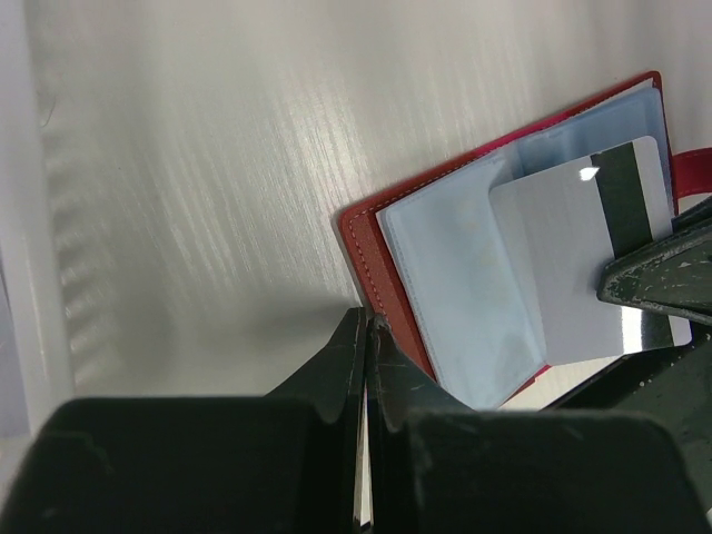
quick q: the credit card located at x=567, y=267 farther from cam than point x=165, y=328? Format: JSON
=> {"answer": true}
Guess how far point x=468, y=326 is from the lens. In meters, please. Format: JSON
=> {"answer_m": 0.165}
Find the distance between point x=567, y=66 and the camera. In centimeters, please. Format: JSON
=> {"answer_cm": 17.1}
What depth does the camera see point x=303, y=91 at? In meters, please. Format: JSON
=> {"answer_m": 0.132}
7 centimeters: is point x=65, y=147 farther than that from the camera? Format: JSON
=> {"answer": true}
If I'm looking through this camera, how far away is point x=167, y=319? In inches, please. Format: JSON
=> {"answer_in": 5.0}
